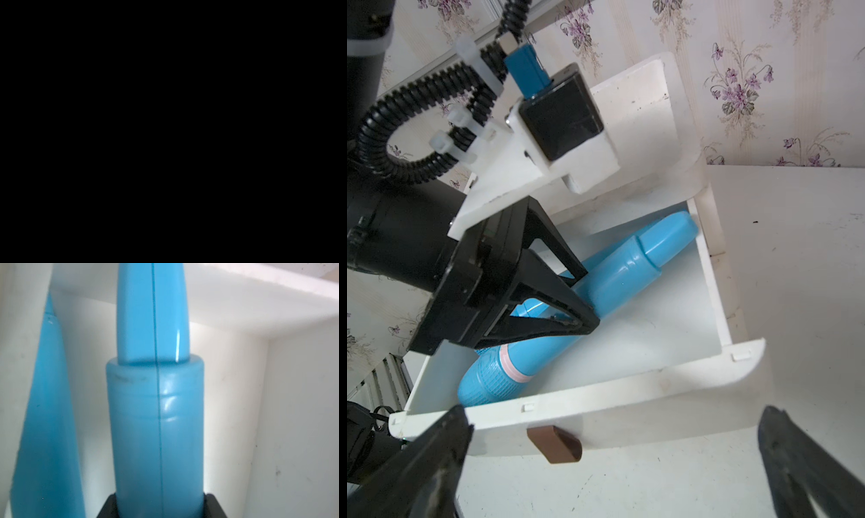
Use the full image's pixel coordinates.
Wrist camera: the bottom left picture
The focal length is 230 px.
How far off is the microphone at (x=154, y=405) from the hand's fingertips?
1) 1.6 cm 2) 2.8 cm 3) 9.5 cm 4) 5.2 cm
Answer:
4)
